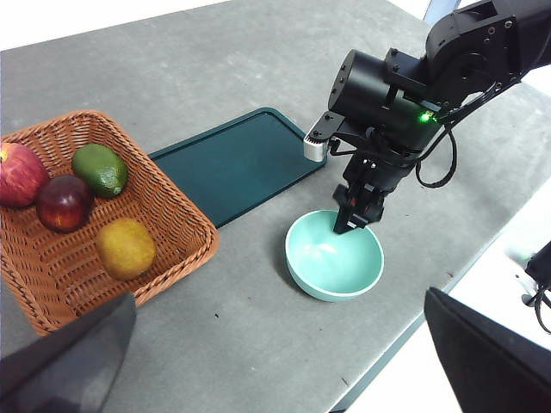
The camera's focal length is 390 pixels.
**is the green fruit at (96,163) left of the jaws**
Yep

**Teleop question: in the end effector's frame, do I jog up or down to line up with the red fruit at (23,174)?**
down

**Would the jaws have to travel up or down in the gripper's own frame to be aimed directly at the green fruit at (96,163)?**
down

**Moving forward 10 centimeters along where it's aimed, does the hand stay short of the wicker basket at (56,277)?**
Yep

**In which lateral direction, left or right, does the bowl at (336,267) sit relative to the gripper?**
right

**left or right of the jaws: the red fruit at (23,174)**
left

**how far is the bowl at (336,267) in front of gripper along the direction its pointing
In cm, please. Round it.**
34

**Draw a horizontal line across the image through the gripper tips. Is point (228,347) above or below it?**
Below

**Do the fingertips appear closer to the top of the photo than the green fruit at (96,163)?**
Nope

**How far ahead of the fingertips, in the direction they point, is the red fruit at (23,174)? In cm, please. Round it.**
33

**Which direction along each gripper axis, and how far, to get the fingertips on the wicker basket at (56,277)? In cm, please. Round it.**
25 left, then 16 down, then 28 forward

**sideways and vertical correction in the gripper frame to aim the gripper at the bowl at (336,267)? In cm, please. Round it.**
7 right, then 18 down

